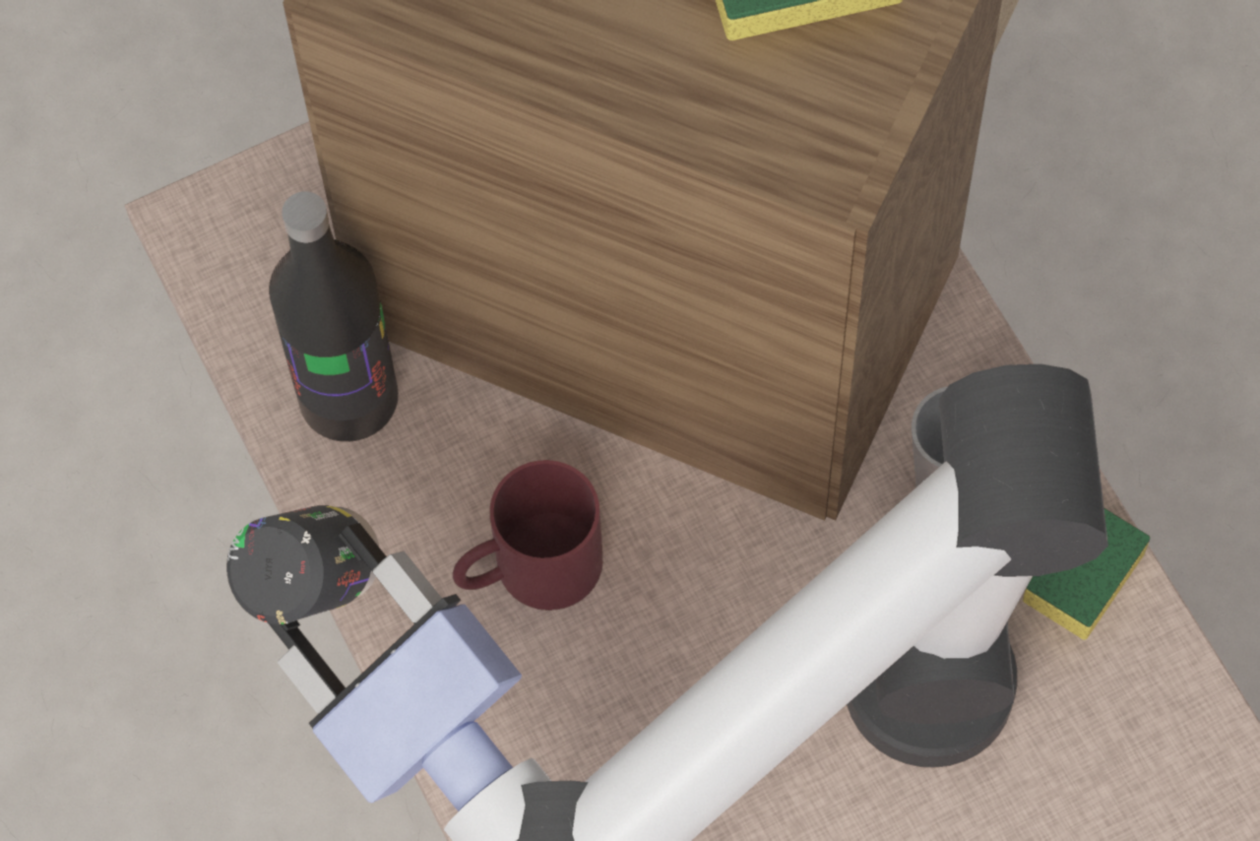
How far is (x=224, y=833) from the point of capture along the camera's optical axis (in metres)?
3.078

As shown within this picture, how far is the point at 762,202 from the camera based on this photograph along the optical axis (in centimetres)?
193.8

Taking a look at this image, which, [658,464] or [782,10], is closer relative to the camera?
[782,10]

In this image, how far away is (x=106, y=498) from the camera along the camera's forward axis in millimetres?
3224

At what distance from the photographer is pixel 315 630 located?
10.373 feet

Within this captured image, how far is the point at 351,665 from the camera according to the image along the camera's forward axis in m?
3.146

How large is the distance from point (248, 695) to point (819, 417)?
1.114 metres

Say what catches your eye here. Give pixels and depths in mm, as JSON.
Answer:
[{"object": "mug", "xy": [540, 537], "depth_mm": 2340}, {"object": "jar", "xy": [296, 564], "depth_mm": 1971}]

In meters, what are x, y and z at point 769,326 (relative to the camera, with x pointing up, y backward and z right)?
(0.062, -2.090, 0.092)

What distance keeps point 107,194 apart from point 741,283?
146.8cm

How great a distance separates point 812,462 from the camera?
2259 millimetres

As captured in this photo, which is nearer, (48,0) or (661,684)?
(661,684)

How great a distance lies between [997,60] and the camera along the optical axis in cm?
341.5

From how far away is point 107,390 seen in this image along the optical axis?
128.88 inches

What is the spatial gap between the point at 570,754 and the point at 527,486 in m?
0.196

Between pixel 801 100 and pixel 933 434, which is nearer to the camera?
pixel 801 100

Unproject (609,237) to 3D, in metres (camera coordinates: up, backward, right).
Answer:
(0.120, -2.078, -0.013)

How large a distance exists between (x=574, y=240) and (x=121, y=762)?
47.09 inches
